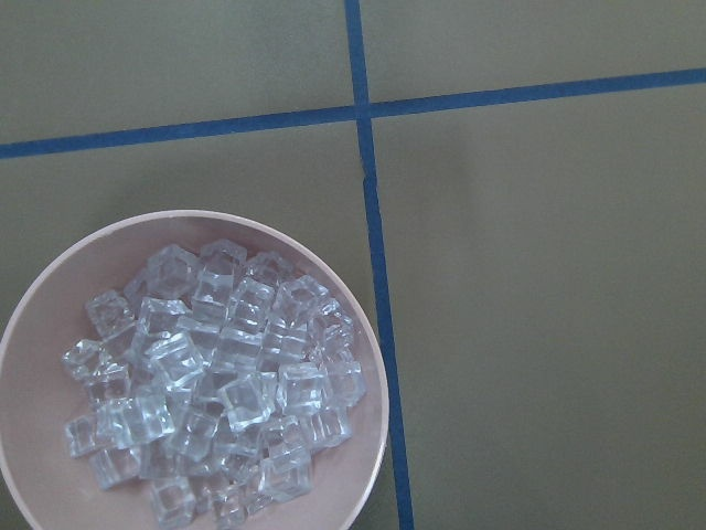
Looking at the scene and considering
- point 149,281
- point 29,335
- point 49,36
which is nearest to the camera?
point 29,335

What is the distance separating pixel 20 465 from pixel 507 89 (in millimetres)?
371

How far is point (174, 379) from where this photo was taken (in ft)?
0.978

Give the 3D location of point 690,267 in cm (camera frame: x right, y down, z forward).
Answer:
(23.6, 0.3, 35.7)

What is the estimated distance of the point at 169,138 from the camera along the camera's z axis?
1.152 feet

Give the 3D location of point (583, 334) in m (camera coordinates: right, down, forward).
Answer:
(0.160, 0.050, 0.358)

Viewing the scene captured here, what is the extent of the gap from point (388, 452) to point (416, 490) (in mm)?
34

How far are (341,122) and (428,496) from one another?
26.8cm

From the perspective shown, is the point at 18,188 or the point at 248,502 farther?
the point at 18,188

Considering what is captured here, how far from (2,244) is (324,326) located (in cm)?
23.8

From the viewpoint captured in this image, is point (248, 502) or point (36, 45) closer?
point (248, 502)

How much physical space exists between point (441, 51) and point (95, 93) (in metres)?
0.240

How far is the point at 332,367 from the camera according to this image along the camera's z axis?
0.303 metres

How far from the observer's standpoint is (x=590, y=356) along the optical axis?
35.8cm

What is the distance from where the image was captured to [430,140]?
13.89 inches

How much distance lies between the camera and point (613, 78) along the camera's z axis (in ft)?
1.157

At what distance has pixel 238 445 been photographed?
299mm

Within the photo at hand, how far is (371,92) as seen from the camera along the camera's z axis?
351 millimetres

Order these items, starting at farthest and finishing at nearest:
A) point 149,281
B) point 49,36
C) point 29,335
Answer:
1. point 49,36
2. point 149,281
3. point 29,335

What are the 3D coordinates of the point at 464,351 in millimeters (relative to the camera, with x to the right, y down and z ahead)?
(77, 62, 357)

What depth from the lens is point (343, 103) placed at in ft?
1.153

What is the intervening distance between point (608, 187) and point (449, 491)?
0.789 feet
